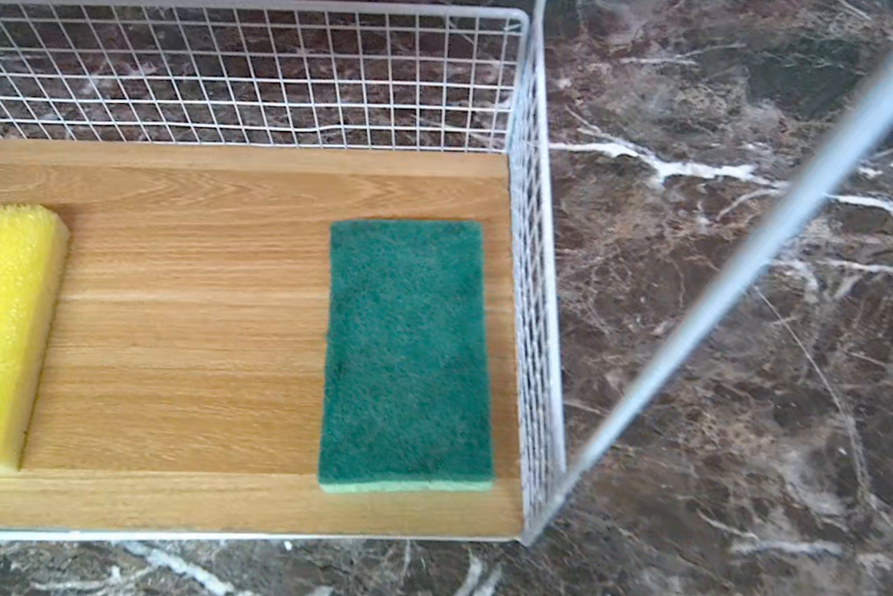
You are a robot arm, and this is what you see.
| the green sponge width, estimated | 6.8 cm |
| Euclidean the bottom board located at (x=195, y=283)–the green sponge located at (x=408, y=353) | 11.6 cm |
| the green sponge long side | 11.8 cm |
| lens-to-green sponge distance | 24.2 cm |
